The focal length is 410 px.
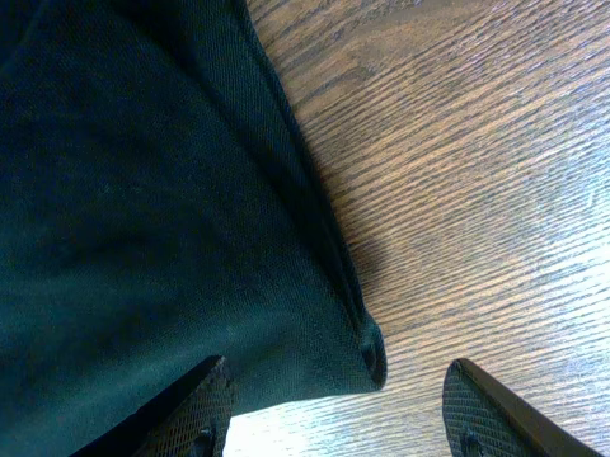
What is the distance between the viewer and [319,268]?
0.130 meters

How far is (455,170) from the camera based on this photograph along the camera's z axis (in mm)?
110

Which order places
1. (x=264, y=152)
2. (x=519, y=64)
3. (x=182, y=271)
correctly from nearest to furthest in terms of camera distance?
(x=519, y=64), (x=264, y=152), (x=182, y=271)

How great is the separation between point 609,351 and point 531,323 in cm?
2.3

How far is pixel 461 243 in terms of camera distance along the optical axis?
11.6 centimetres

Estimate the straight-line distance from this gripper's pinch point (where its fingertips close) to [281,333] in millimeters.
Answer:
50

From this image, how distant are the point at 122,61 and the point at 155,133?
2.3 cm

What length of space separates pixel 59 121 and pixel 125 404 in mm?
117

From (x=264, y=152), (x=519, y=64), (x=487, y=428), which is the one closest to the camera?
(x=487, y=428)

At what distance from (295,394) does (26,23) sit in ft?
0.500

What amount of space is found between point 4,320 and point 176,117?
132 millimetres

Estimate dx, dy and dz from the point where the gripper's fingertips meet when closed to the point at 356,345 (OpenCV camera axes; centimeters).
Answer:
(1.0, 0.4, 3.9)

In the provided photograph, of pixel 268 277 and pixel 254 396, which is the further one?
pixel 254 396

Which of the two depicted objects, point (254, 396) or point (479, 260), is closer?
point (479, 260)

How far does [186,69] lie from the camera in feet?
0.411

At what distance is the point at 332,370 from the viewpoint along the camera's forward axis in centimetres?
14.2

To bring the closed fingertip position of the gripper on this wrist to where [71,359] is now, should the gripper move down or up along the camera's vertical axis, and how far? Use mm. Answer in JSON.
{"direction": "down", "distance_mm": 21}

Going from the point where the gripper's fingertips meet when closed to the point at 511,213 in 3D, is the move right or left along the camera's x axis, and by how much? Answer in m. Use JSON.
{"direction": "right", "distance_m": 0.049}

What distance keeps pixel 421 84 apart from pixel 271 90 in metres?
0.042

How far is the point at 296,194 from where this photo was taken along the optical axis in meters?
0.127

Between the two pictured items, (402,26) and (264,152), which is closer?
(402,26)

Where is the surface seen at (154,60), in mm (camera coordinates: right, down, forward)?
(-45, -50, 126)

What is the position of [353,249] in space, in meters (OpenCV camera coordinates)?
(0.015, 0.007, 0.128)

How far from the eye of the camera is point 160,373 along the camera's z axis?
168mm

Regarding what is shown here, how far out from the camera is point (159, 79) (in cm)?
12.8

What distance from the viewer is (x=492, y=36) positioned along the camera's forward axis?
97mm

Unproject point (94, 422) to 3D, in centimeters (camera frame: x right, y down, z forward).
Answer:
(-9.3, 8.6, 18.9)
